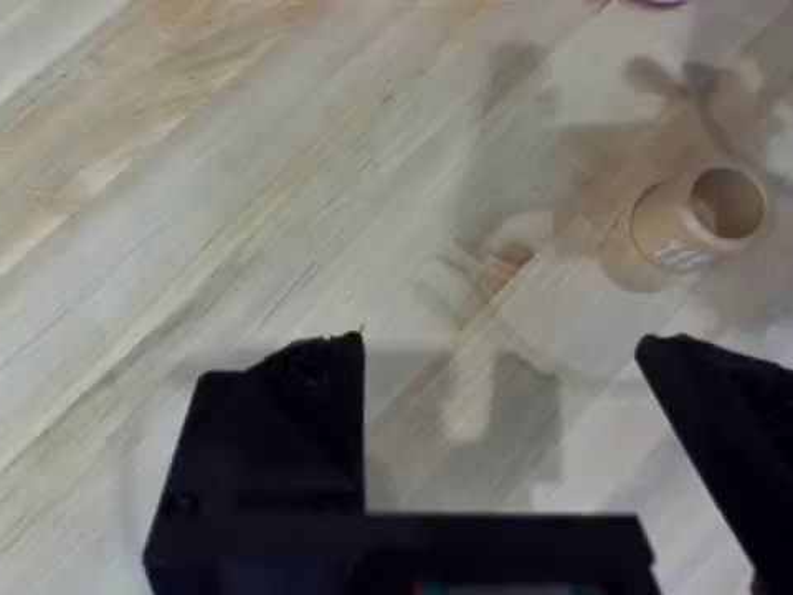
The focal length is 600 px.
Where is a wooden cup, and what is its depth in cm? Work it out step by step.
Location: (684, 207)
Edges: (683, 176), (714, 259)
Apparent span = √((714 − 683)² + (259 − 176)²) = 89 px
Real span ≈ 5.2 cm
Depth = focal length × real span ÷ apparent span = 600 × 5.2 ÷ 89 = 35.1 cm
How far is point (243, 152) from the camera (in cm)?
40.1
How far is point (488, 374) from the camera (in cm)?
38.3
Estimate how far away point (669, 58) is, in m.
0.426
